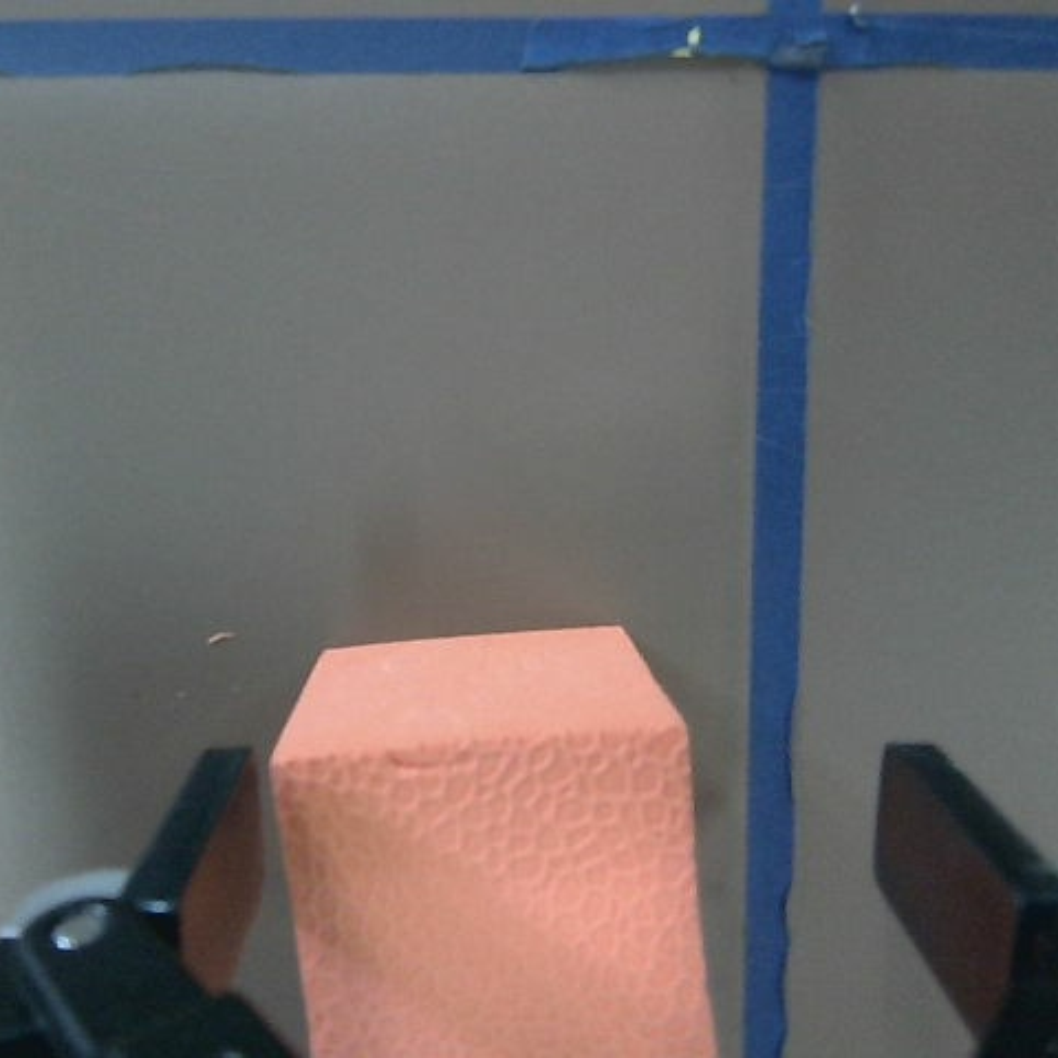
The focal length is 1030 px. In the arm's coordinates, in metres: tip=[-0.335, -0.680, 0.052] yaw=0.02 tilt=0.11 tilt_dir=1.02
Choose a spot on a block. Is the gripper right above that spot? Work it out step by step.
Block: at (481, 792)
Going straight down, the gripper lands at: (566, 775)
Error right in the picture: about -0.014 m
Error up in the picture: about 0.002 m
Picture right, in the arm's axes = (cos(yaw), sin(yaw)) = (cos(0.02), sin(0.02)) = (1.000, 0.020)
Picture up, in the arm's axes = (-sin(yaw), cos(yaw)) = (-0.020, 1.000)
Move = error right * picture right + error up * picture up = -0.014 * (1.000, 0.020) + 0.002 * (-0.020, 1.000) = (-0.014, 0.002) m
Target = tip + move = (-0.335, -0.680) + (-0.014, 0.002) = (-0.349, -0.678) m
Length of the move = sqrt((-0.014)^2 + 0.002^2) = 0.014 m
Lined up (within 0.02 m)? 0.014 < 0.02, so yes
